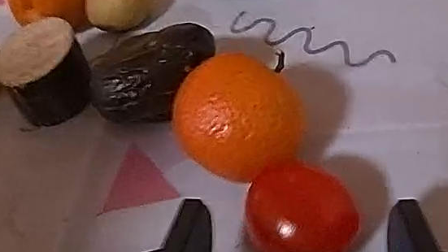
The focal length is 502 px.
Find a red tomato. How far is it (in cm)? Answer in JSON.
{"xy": [301, 216], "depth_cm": 11.8}
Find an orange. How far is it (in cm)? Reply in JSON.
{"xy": [236, 117], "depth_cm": 13.2}
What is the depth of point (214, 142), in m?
0.134
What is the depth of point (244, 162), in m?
0.134
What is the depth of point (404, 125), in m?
0.158
